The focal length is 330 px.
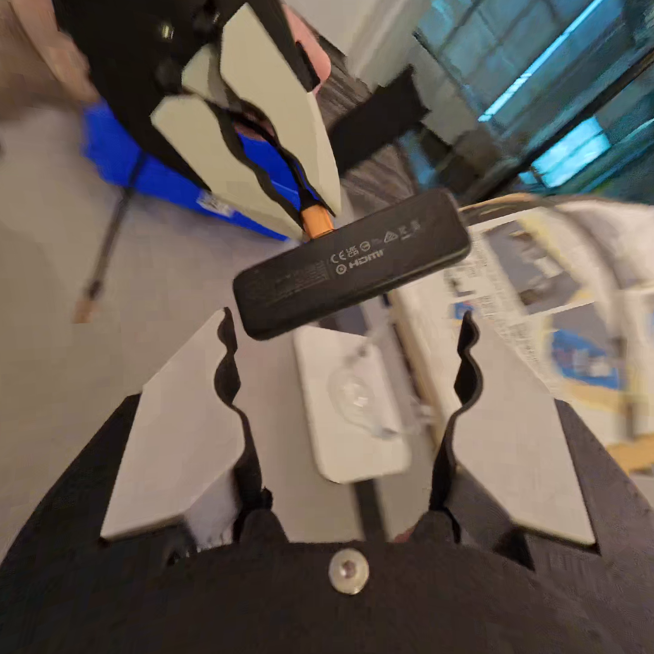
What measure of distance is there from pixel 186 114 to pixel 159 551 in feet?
0.596

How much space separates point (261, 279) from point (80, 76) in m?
0.284

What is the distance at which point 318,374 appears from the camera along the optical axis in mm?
472

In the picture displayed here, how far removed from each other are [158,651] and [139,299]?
39.0 centimetres

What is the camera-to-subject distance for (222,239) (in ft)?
1.650

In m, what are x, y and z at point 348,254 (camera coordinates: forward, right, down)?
(0.163, 0.011, -0.034)

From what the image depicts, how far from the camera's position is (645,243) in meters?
0.418

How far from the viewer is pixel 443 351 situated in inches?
13.68

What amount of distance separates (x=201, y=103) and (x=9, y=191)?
1.070ft

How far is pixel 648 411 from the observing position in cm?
29.5

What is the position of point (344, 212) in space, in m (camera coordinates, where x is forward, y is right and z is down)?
(0.773, 0.044, -0.259)

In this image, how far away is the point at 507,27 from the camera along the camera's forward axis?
4723 mm

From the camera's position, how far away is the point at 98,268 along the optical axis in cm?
36.8

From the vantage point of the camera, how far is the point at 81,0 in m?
0.155

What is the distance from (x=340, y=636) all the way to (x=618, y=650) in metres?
0.036

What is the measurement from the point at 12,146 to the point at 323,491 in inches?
20.16

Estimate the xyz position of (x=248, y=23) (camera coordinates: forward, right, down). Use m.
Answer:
(0.153, -0.033, -0.130)

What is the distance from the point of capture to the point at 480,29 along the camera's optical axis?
15.403ft
